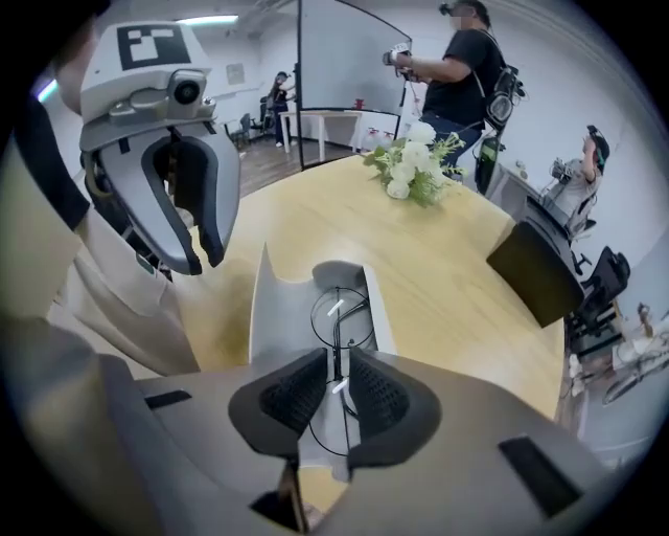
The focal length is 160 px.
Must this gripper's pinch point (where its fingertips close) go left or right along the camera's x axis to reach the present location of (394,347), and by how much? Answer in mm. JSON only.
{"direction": "right", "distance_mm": 59}

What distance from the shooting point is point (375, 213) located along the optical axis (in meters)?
0.244

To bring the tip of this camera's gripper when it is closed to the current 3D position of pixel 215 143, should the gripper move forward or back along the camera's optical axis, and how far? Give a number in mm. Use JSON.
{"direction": "back", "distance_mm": 24}

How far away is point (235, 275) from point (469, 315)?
27.9 centimetres

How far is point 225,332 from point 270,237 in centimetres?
13.6

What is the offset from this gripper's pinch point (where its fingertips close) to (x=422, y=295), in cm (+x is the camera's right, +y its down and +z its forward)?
(10.2, -2.5, 5.4)

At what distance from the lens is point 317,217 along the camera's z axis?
0.237 metres

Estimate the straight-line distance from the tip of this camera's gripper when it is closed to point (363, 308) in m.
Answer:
0.055

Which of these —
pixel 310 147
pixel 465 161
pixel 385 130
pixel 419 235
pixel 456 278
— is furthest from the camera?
pixel 310 147

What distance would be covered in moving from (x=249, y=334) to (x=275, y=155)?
3.475 meters

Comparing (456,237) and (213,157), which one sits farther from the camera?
(456,237)

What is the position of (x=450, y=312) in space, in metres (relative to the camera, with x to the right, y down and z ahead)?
(0.124, 0.046, 0.149)

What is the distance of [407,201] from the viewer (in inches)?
10.59

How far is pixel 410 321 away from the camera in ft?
0.475

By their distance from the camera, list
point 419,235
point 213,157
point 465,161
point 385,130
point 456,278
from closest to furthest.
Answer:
point 213,157, point 456,278, point 419,235, point 465,161, point 385,130

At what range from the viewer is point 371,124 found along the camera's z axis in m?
2.009

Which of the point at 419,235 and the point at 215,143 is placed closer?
the point at 215,143

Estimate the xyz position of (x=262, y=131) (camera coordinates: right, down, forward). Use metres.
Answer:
(-1.928, -3.633, 3.120)

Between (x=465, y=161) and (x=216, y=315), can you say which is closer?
(x=216, y=315)

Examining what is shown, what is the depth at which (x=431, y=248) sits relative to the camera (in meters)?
0.201

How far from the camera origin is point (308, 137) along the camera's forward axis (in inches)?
118.30

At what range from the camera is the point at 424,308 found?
0.500 ft

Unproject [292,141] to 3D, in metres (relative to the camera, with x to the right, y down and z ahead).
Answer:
(-1.034, -2.983, 3.007)

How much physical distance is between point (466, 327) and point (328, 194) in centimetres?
29.2

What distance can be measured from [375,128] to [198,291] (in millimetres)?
3084

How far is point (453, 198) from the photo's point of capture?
293 mm

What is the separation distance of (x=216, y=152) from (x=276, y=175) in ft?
7.921
